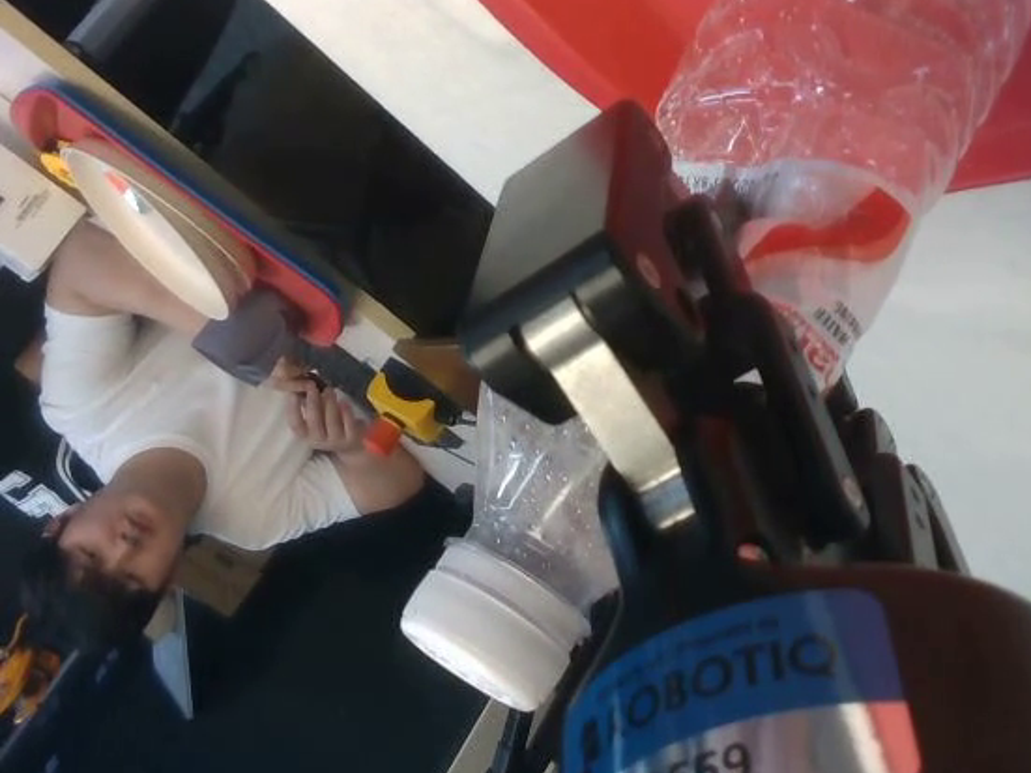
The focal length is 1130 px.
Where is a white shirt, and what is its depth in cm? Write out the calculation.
Location: (126, 384)
Edge pixels: (45, 355), (344, 518)
Size in the image = sqrt((344 - 45)^2 + (518 - 355)^2) = 341 px
Physical size ≈ 53.0 cm
Depth = focal length * physical size / size in the image = 1130 * 53.0 / 341 = 175.6 cm
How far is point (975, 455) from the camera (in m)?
0.566
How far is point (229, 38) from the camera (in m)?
1.591
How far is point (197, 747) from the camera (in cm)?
306.1
